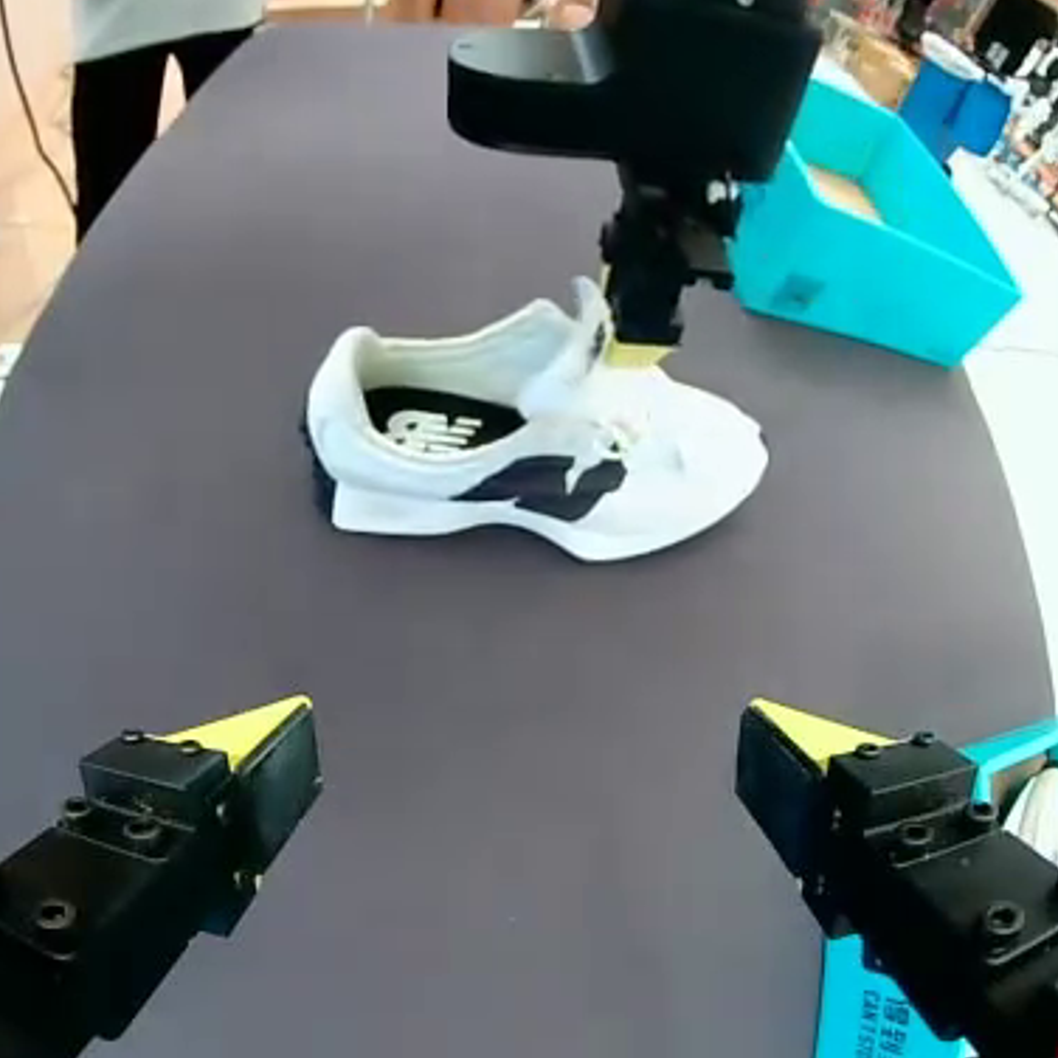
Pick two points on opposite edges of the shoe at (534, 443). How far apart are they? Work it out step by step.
Real size ≈ 13.5 cm
Edge pixels: (507, 318), (557, 543)
Apparent size = √((557 - 507)² + (543 - 318)²) = 230 px
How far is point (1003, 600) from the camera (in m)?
0.431
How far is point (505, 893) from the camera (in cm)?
27.6
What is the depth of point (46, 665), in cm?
27.0
